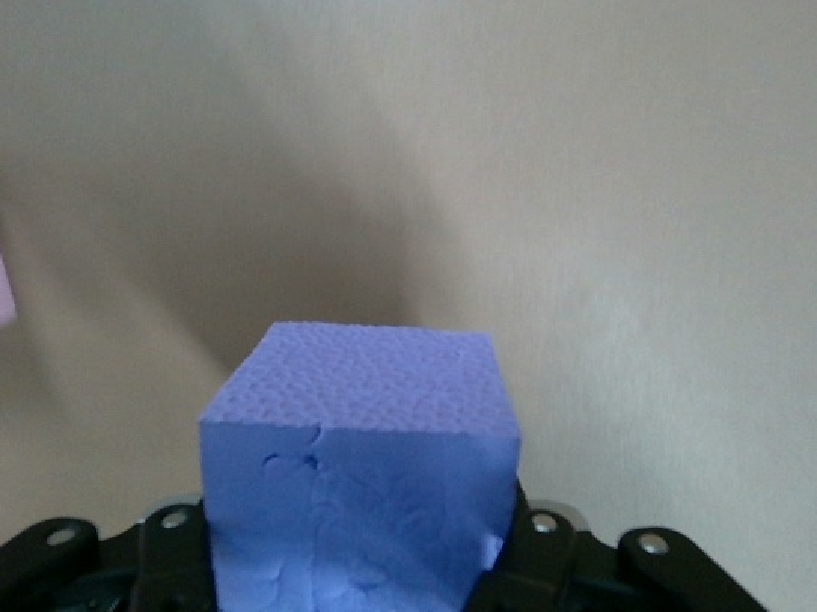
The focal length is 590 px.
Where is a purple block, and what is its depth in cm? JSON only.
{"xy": [358, 446], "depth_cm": 10.3}
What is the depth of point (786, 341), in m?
0.20
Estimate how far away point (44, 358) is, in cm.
20.8
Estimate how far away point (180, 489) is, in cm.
21.9
